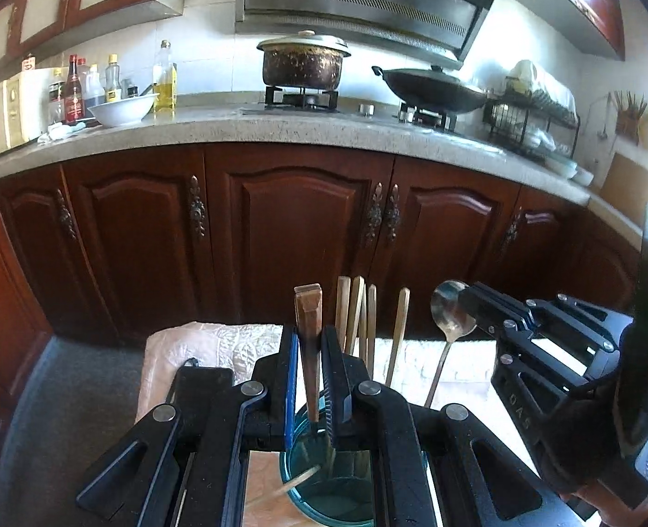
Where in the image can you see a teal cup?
(334, 496)

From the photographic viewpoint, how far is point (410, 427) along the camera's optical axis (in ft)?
0.20

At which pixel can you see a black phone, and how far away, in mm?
[201,381], 307 mm

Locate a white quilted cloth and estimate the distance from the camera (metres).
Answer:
(219, 348), 0.340 metres

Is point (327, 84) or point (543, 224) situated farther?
point (543, 224)

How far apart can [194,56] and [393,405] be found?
1.19 m

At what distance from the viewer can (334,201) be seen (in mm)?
617

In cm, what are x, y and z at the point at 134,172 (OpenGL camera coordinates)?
(-41.5, 20.4, -50.2)

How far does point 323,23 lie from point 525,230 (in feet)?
3.17

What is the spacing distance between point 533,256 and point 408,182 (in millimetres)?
578

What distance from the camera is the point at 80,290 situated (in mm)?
652

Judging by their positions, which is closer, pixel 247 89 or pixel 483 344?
pixel 483 344

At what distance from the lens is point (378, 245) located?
692 mm

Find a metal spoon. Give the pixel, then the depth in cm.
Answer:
[447, 318], 18.6 cm

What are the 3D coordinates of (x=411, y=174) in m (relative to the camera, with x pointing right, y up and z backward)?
(0.197, 0.198, -0.592)

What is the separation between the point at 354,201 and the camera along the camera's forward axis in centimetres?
62.3

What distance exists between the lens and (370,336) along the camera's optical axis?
0.20m

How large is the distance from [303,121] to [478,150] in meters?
0.40

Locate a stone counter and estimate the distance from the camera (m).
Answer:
[265,127], 0.485 m

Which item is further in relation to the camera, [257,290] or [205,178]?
[257,290]

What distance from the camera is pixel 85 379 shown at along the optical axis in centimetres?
71.4

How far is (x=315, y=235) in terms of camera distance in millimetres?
663

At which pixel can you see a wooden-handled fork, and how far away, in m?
(309,316), 0.111 m
